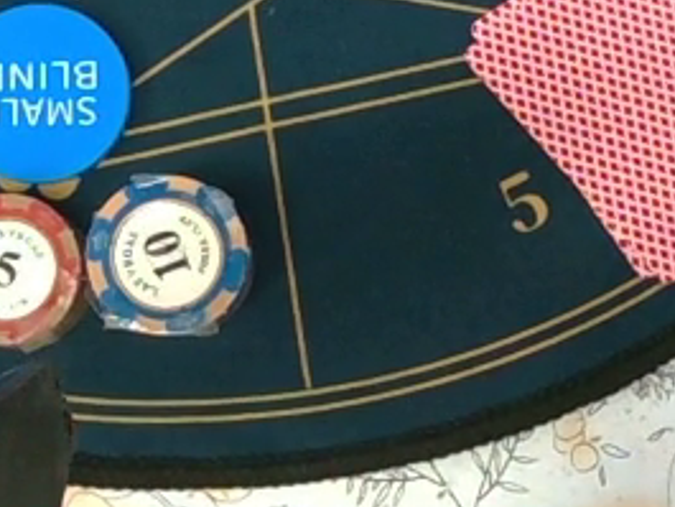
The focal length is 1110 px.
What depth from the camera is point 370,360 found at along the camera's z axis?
12.14 inches

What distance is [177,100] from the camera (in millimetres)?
313

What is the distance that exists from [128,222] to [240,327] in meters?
0.05

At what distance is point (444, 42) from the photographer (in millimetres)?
314

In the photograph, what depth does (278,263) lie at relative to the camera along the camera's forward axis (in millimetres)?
310

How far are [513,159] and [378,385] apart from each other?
74 millimetres

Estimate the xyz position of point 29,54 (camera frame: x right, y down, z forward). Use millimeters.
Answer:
(-85, -55, 309)

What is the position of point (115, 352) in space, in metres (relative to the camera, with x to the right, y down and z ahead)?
(-0.061, 0.028, 0.309)

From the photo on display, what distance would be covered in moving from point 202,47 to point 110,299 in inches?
3.20

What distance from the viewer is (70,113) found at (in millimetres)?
307

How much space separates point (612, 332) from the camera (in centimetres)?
30.8

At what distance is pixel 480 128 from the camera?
0.31 meters

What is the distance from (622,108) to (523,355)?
7.6 cm

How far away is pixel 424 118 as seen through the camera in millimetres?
312

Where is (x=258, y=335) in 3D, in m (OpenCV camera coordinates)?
(-0.022, 0.023, 0.309)

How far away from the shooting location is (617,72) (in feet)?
1.02
